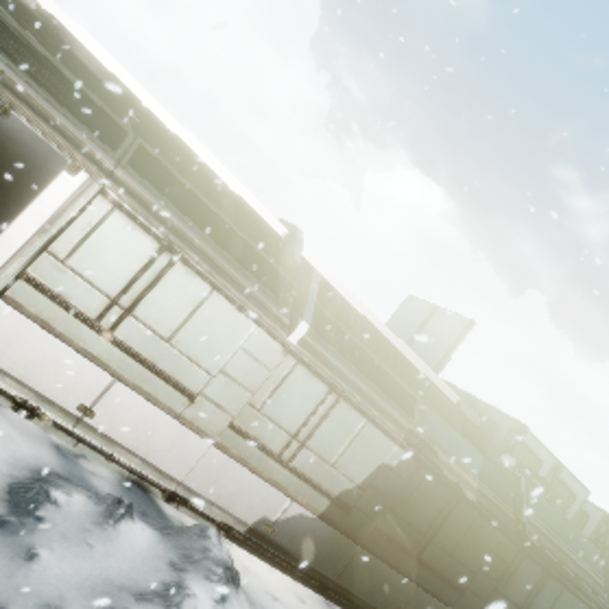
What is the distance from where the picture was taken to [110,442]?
10226 millimetres

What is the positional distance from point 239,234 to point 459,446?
21.3 ft

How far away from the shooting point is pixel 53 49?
10868 mm

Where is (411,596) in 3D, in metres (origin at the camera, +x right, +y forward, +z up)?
(2.09, 13.27, -5.49)

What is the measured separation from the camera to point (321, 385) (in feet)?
37.4

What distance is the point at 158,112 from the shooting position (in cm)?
1246

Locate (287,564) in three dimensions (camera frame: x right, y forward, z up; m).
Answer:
(-0.20, 11.93, -4.28)

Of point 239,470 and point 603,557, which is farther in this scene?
point 603,557

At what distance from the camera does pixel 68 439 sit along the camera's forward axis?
393 inches

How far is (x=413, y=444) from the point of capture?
1292cm

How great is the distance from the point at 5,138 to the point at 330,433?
252 inches

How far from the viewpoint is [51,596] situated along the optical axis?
22.3 feet

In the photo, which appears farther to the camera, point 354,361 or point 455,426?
point 354,361

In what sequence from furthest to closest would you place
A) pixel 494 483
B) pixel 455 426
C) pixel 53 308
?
pixel 455 426 > pixel 494 483 > pixel 53 308

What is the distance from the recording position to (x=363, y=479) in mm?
12177

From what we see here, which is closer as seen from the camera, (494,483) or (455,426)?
(494,483)

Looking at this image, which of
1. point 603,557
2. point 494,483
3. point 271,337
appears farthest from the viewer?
point 603,557

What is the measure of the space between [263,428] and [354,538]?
9.54ft

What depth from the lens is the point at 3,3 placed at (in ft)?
34.3

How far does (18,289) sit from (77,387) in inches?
59.8

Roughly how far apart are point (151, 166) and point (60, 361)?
6260 millimetres

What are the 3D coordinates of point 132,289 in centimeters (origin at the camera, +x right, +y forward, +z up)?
(-225, 984, 23)

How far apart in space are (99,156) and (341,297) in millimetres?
6224
